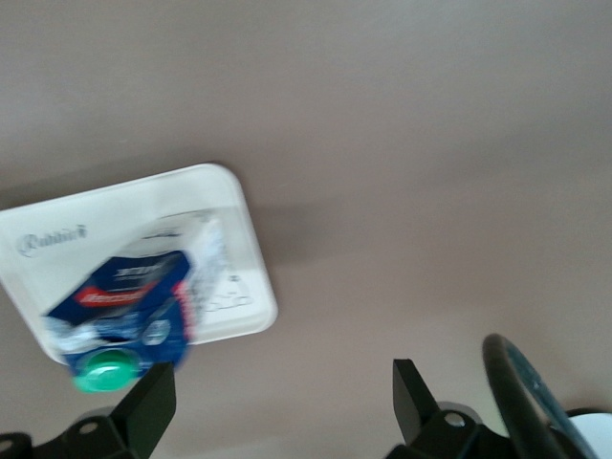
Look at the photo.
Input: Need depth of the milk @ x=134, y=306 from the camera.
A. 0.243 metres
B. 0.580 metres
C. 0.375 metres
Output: A. 0.243 metres
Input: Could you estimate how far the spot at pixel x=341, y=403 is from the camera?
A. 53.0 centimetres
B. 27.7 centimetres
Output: A. 53.0 centimetres
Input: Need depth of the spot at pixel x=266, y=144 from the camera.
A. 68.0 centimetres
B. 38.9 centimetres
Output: B. 38.9 centimetres
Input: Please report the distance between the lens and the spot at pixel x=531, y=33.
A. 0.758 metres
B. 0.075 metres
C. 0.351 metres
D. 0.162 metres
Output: C. 0.351 metres
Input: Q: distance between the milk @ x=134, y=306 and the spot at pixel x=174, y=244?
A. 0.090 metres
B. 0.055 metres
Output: A. 0.090 metres
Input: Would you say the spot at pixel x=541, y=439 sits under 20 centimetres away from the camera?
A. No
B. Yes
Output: B. Yes
